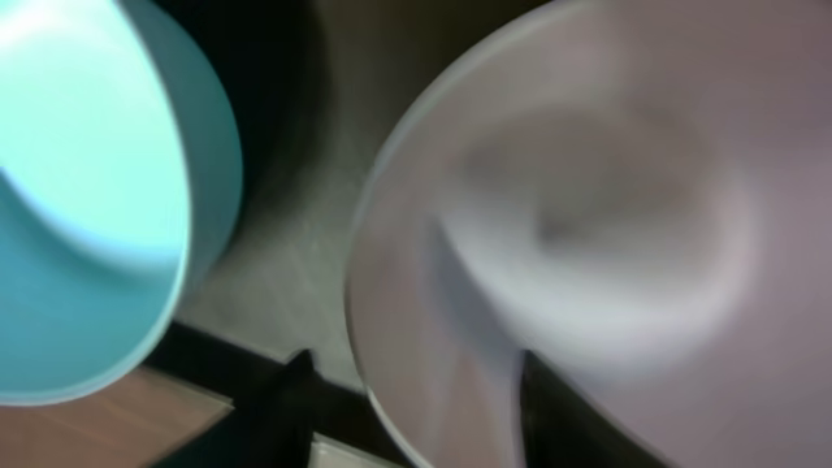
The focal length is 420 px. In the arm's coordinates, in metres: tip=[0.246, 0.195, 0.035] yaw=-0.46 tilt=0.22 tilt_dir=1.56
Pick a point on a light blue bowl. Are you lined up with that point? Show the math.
Light blue bowl: at (122, 161)
Spot straight below the gripper: (418, 345)
Error right in the image ~ -0.099 m
Error up in the image ~ 0.047 m
Image right, in the arm's axes = (cos(yaw), sin(yaw)) = (cos(-0.46), sin(-0.46)) = (0.896, -0.444)
Image up, in the arm's axes = (-sin(yaw), cos(yaw)) = (0.444, 0.896)
Move = error right * image right + error up * image up = -0.099 * (0.896, -0.444) + 0.047 * (0.444, 0.896) = (-0.068, 0.086) m
Target = tip + move = (0.246, 0.195) + (-0.068, 0.086) = (0.178, 0.281) m
Length of the move = sqrt((-0.068)**2 + 0.086**2) = 0.110 m
Lined up (within 0.02 m)? 0.110 >= 0.02, so no
